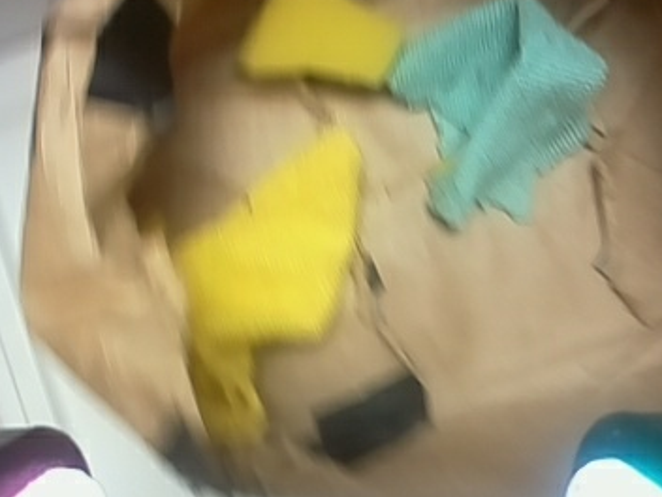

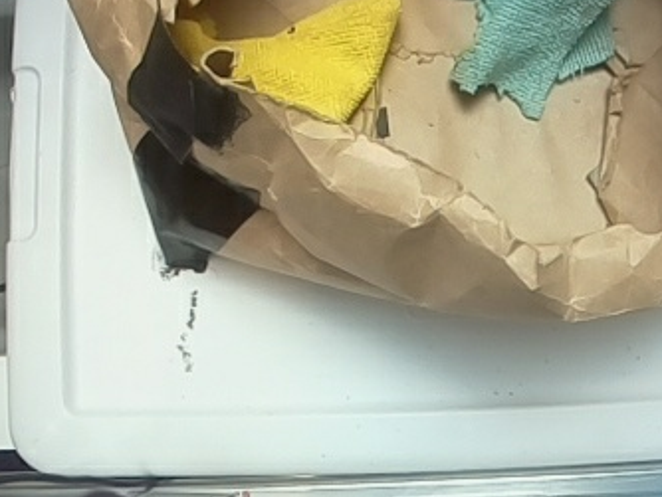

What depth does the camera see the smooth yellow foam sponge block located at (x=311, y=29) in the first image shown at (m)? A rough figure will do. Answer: 0.23
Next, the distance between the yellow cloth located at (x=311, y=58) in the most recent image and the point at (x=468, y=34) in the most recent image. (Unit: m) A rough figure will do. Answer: 0.07
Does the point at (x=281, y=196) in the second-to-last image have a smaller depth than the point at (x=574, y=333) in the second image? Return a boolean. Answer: true
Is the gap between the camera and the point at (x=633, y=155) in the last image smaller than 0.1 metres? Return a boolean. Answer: false
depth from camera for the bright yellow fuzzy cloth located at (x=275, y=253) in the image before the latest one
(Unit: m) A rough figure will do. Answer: 0.24
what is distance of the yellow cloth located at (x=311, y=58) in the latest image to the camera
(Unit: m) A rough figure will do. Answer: 0.28
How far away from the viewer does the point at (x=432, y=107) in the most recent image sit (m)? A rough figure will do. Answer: 0.29
